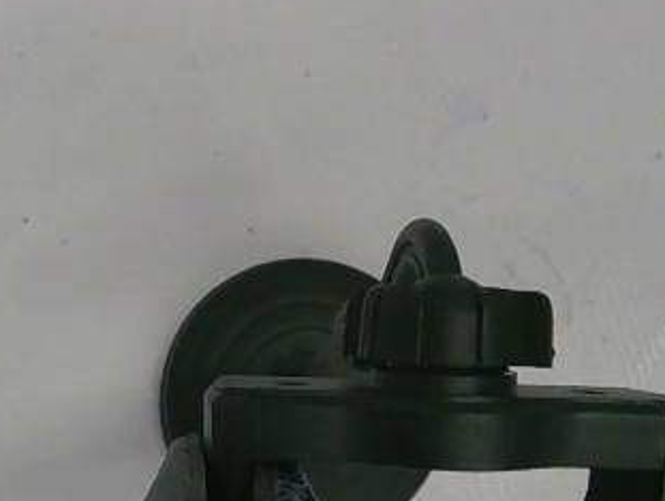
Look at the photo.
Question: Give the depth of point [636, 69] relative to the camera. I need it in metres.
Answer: About 0.391 metres.

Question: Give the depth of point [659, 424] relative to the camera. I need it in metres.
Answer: About 0.137 metres.

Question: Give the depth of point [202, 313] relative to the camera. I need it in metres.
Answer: About 0.325 metres.

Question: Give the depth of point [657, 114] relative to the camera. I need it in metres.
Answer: About 0.387 metres.

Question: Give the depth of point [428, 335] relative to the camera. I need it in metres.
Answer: About 0.135 metres.

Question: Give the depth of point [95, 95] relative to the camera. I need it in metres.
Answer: About 0.349 metres.

